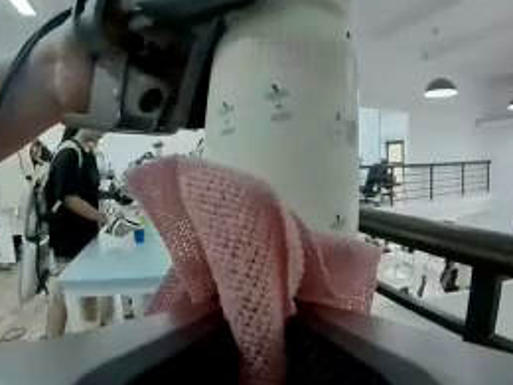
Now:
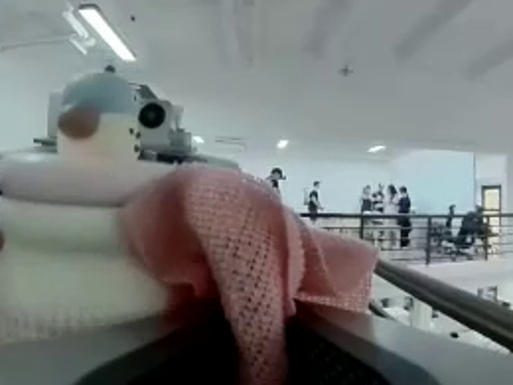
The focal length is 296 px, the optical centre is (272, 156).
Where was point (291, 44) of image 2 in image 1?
out of view
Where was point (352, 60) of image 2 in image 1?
hidden
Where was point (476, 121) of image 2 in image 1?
[381, 80]
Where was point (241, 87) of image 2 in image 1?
hidden
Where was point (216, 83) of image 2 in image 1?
hidden
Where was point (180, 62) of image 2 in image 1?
hidden
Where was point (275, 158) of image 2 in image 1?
hidden
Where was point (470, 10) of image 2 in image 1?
out of view
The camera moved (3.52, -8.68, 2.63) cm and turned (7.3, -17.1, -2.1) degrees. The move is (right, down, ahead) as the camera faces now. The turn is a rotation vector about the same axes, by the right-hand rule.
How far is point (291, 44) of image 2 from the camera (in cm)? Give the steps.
Same point in image 1: out of view, so can't triangulate
Depth ≈ 446.3 cm
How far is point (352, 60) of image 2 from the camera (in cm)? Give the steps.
Same point in image 1: hidden, so can't triangulate
Depth ≈ 475.0 cm
